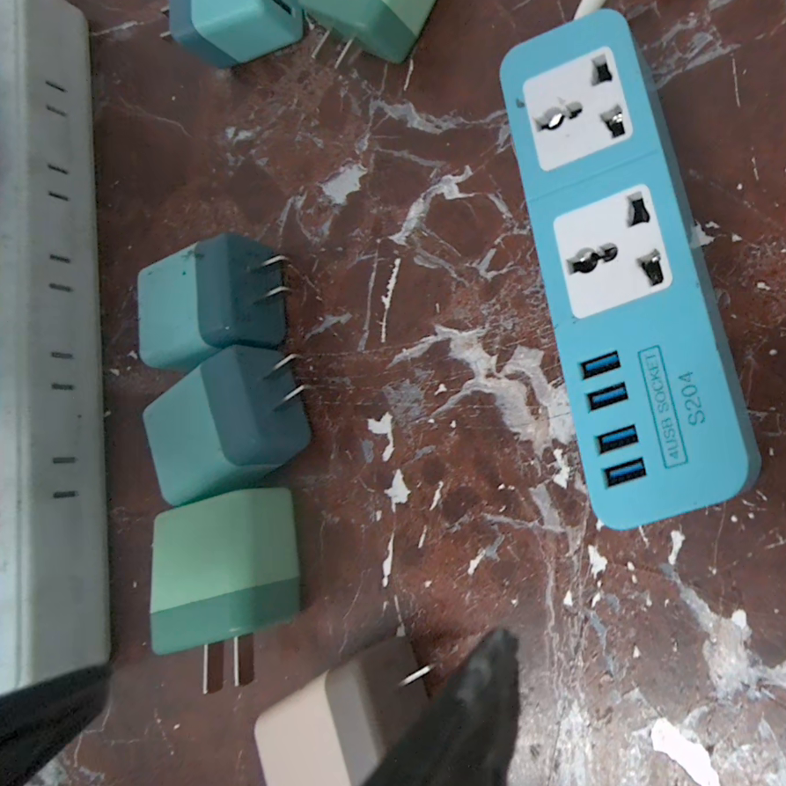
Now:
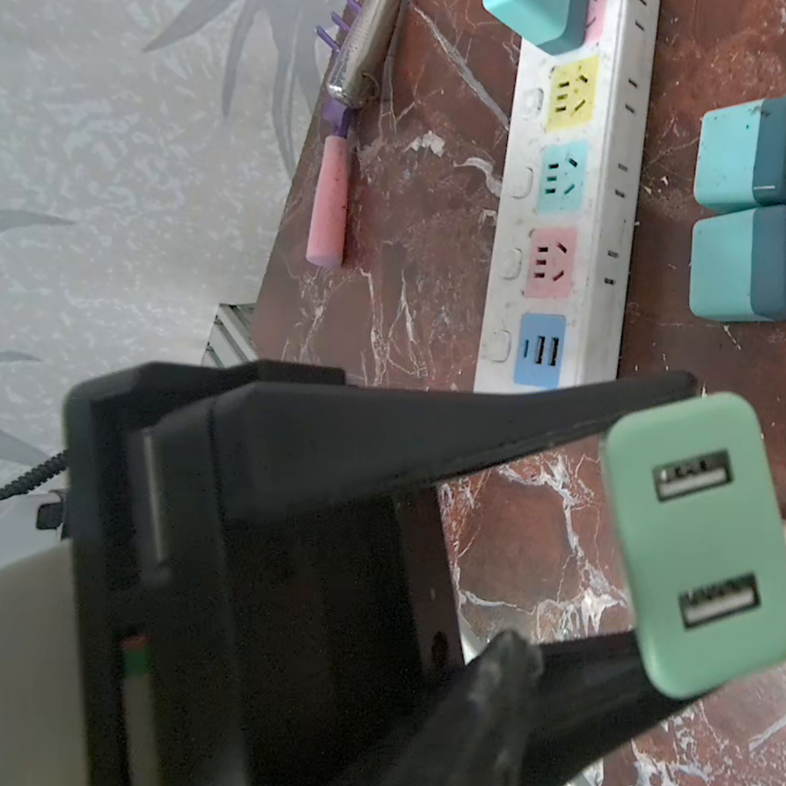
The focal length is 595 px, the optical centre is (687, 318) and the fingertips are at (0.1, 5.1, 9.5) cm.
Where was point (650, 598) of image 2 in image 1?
out of view
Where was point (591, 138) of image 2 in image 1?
out of view
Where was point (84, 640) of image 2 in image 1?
out of view
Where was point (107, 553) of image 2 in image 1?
out of view
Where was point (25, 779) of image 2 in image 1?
out of view
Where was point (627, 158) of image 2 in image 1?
[67, 344]
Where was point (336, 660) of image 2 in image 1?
out of view
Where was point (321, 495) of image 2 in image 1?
out of view
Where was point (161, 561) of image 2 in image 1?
out of view
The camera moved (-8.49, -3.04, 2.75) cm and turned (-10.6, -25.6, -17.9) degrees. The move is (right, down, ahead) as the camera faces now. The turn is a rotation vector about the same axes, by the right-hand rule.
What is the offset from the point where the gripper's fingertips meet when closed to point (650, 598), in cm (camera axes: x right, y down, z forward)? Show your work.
Match in image 1: out of view, so can't triangulate
Estimated depth ≈ 8.9 cm
Right of the camera ≈ -0.5 cm
Down from the camera ≈ 3.9 cm
From the fingertips = (right, down, depth) - fingertips = (-0.5, 3.9, 8.9) - (0.1, 5.1, 9.5) = (-0.6, -1.2, -0.6) cm
Between the fingers? maybe
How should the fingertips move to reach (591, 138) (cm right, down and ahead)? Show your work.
Match in image 1: out of view, so can't triangulate
Estimated depth ≈ 30.0 cm
Right of the camera ≈ -4.9 cm
Down from the camera ≈ -8.5 cm
From the fingertips = (right, down, depth) - fingertips = (-4.9, -8.5, 30.0) - (0.1, 5.1, 9.5) = (-5.0, -13.6, 20.5) cm
Between the fingers? no
